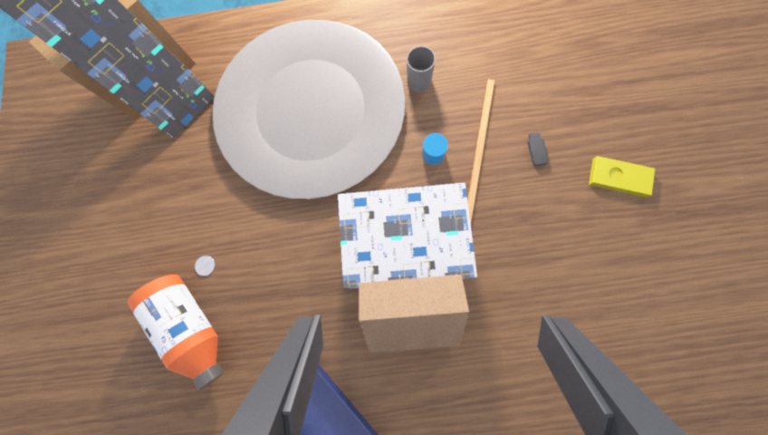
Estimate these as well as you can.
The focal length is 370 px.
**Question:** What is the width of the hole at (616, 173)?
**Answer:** 1.8 centimetres.

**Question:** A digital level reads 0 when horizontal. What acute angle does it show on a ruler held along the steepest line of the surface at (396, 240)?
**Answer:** 0°.

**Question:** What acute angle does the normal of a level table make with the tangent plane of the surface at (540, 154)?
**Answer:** 90°.

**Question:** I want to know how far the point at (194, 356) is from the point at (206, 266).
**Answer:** 11.4 centimetres.

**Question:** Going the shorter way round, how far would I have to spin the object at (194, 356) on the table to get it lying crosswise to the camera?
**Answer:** 52°.

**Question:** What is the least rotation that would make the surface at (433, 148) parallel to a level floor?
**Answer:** 0°.

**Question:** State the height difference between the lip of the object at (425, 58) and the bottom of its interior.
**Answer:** 4.7 centimetres.

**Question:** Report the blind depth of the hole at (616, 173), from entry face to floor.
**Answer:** 0.3 centimetres.

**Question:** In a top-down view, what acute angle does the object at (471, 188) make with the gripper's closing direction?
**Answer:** 78°.

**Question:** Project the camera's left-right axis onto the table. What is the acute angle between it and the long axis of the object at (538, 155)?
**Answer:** 82°.

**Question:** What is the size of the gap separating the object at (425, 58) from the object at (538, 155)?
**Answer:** 14.8 centimetres.

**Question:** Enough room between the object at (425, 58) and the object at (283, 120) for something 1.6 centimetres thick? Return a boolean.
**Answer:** False

